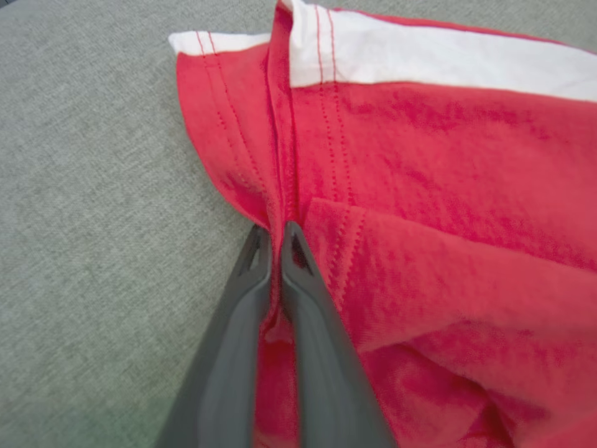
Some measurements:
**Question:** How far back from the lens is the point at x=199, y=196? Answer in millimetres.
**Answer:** 107 millimetres

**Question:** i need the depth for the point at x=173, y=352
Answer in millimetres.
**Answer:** 92 millimetres

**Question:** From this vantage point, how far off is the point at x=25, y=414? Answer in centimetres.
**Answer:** 8.0 centimetres

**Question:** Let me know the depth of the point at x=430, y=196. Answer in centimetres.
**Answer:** 11.6 centimetres

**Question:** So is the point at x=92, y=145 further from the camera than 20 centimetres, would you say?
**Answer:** Nope

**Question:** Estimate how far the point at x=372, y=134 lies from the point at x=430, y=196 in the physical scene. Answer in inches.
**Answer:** 1.2 inches

